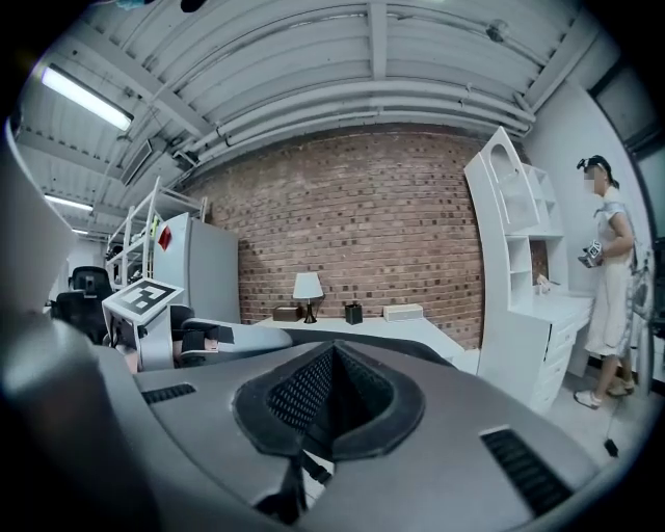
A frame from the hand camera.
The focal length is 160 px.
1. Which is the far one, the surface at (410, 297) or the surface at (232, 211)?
The surface at (232, 211).
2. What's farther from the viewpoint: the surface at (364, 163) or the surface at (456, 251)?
The surface at (364, 163).
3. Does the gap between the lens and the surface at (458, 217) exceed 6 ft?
No.
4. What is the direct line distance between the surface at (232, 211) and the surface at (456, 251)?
~7.0 ft.
